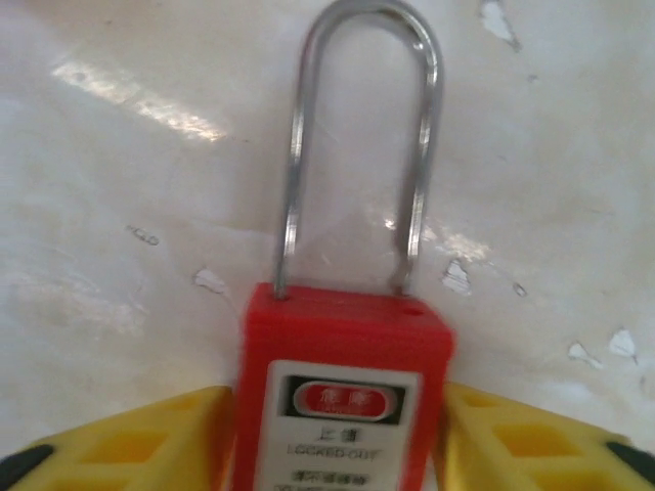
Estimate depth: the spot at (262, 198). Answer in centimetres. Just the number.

8.5

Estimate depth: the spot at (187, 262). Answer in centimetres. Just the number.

8.6

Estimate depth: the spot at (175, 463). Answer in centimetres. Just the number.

6.0

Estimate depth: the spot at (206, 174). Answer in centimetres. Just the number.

8.3

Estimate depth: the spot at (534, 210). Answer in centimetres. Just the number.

9.0

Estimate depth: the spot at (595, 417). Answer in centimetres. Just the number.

10.2

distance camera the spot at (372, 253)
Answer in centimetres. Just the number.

8.9

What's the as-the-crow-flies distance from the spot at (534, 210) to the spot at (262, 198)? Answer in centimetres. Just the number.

6.1

